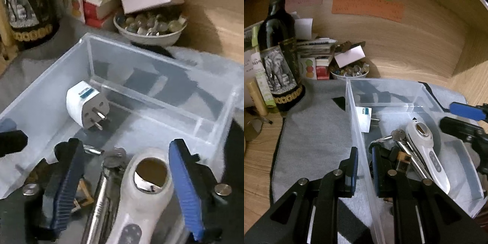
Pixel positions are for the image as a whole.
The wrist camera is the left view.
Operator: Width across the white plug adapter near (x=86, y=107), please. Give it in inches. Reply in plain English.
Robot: Best guess: 1.8 inches.
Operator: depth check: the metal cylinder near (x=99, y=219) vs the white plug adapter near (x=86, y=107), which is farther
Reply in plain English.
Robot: The white plug adapter is further away.
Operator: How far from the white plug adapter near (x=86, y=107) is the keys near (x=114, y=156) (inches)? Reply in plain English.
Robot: approx 2.2 inches
